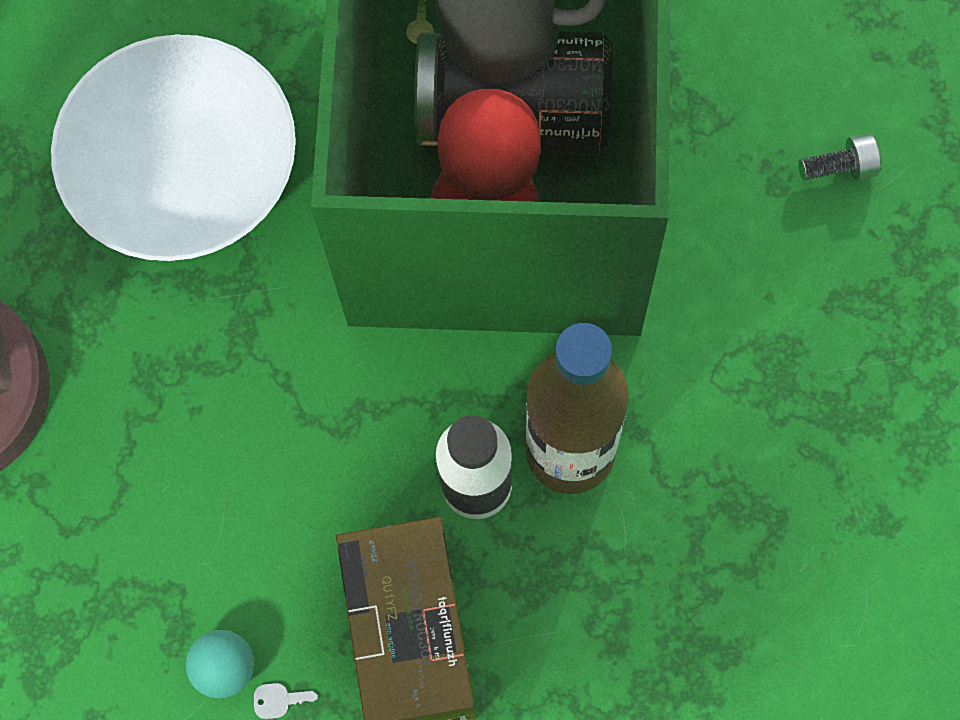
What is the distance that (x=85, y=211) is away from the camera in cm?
116.4

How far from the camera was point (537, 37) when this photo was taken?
108.9cm

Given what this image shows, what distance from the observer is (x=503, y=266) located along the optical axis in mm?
1039

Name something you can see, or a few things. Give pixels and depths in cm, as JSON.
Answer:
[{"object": "bolt", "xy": [850, 159], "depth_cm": 117.3}, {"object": "ball", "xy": [219, 664], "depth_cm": 106.2}]

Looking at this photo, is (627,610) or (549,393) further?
(627,610)

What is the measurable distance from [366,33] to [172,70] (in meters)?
0.15

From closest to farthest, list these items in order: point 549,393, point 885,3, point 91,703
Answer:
point 549,393, point 91,703, point 885,3

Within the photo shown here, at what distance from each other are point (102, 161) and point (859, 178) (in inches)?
20.70

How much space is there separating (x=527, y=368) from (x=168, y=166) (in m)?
0.29

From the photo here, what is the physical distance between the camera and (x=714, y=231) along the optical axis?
3.880 feet

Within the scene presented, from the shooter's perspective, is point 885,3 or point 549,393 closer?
point 549,393

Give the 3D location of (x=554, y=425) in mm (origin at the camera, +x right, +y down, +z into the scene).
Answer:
(43, 38, 991)

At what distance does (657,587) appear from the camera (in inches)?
43.82

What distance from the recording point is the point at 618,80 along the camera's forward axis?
1.21 metres

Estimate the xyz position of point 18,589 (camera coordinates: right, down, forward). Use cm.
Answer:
(-30.3, 15.1, 112.1)

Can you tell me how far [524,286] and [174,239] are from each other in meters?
0.26

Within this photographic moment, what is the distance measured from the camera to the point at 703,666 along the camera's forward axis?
3.602ft

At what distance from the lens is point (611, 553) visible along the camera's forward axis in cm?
112.0
